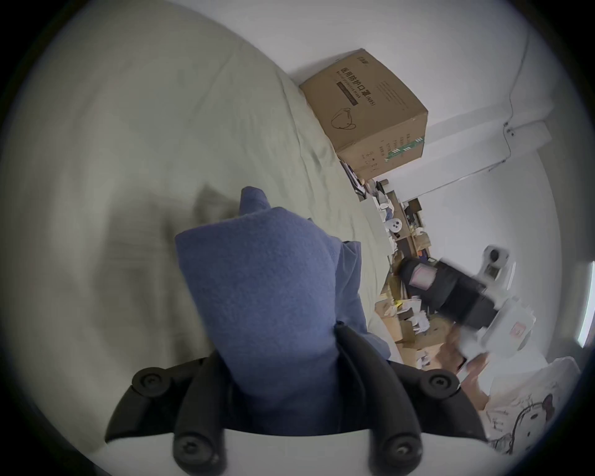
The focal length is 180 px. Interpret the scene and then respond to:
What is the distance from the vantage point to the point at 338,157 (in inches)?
30.89

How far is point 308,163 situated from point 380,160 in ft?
2.49

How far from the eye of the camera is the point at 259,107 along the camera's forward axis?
27.4 cm

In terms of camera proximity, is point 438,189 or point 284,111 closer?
point 284,111

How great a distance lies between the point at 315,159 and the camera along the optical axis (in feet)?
1.38

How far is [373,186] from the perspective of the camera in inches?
52.29

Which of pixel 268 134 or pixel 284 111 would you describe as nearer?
pixel 268 134

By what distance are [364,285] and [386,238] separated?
424 millimetres

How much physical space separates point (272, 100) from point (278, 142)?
7.21 inches

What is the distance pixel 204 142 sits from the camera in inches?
5.85

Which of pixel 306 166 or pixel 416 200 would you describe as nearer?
pixel 306 166

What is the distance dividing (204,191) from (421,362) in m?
2.60

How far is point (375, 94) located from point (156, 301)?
1023 millimetres

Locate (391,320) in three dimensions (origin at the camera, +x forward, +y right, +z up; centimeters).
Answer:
(133.2, 84.7, -74.1)

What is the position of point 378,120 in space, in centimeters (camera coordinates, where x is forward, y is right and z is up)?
(62.7, 36.4, 53.7)

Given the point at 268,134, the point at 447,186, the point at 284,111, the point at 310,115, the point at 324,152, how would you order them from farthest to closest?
the point at 447,186 → the point at 310,115 → the point at 324,152 → the point at 284,111 → the point at 268,134

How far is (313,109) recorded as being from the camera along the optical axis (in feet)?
2.63

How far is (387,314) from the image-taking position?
1.31 m

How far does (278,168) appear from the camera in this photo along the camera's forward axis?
25.5 centimetres

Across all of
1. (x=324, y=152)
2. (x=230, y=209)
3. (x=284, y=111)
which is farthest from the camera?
(x=324, y=152)

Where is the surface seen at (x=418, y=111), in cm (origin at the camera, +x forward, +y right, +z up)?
(51.5, 53.2, 56.1)

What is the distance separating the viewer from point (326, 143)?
631 mm

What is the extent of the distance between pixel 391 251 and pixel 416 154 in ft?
2.31
